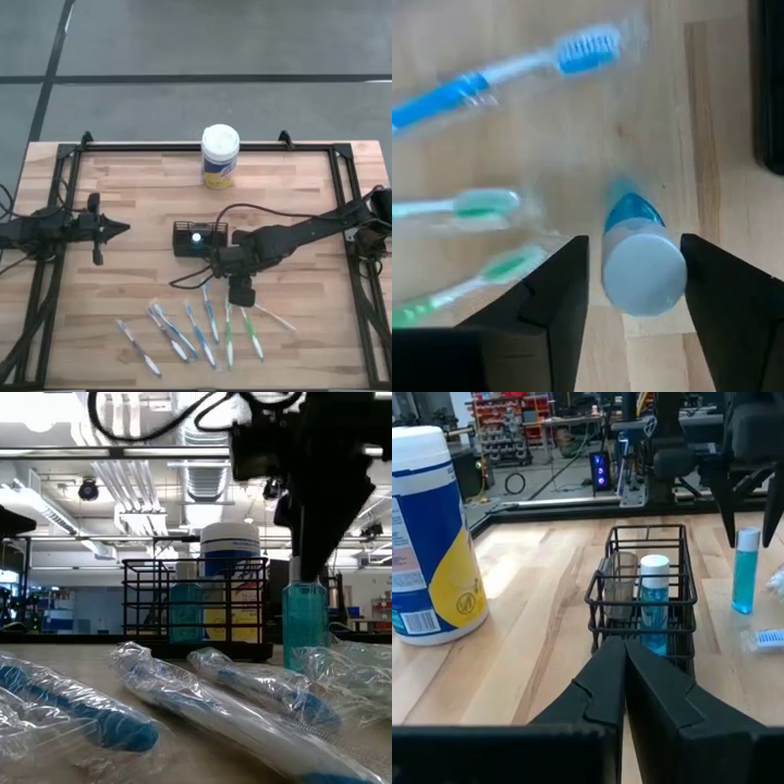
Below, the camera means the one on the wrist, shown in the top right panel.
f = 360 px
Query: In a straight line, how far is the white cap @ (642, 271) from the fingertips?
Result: 21 millimetres
